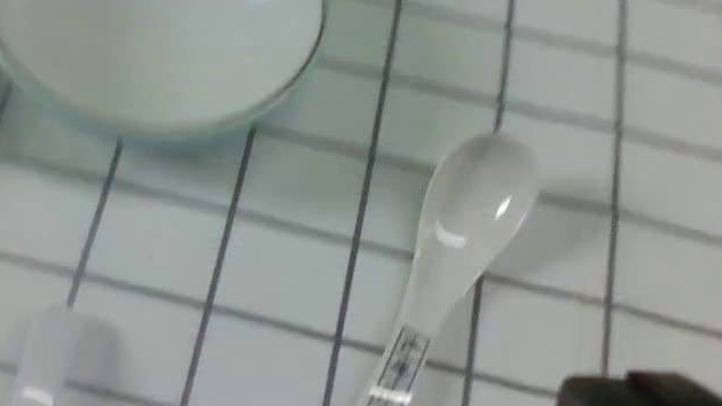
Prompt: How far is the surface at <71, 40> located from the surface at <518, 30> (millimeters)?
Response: The distance is about 193 mm.

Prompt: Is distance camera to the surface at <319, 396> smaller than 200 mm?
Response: No

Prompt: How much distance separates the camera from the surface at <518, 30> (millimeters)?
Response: Close to 461 mm.

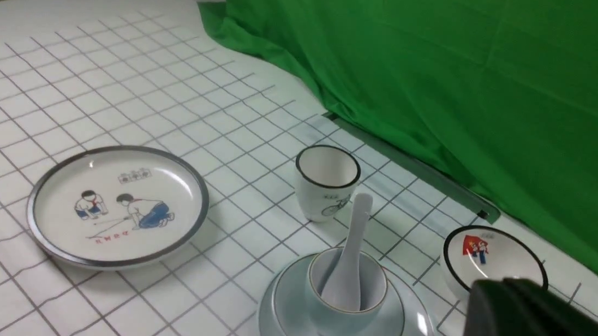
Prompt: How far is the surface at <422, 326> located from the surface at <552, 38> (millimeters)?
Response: The distance is about 358 mm.

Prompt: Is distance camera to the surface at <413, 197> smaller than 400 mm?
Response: No

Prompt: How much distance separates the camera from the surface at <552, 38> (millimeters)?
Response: Close to 564 mm.

